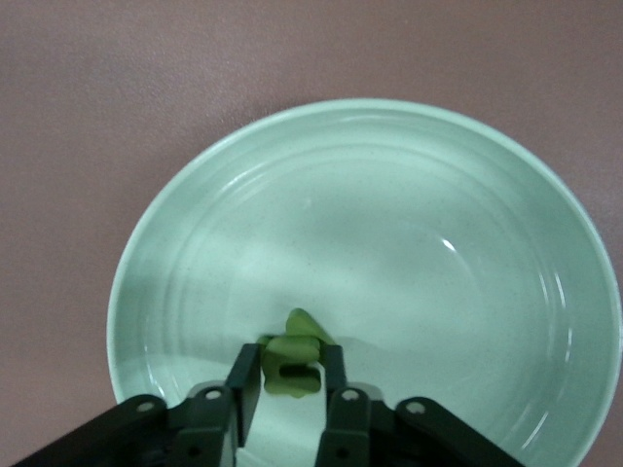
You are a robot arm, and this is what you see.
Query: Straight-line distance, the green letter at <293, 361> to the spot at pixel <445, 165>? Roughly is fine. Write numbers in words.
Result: Ninety-eight millimetres
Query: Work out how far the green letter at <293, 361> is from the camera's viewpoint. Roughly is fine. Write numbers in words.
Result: One hundred fifty-two millimetres
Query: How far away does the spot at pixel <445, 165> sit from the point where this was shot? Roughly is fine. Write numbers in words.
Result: One hundred forty-seven millimetres
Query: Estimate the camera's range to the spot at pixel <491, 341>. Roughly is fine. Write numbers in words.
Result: One hundred sixty-eight millimetres
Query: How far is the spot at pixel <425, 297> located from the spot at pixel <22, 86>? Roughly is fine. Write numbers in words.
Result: One hundred ninety millimetres
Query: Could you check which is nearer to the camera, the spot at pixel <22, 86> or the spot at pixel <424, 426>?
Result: The spot at pixel <424, 426>
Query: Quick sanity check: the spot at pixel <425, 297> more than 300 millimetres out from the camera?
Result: No
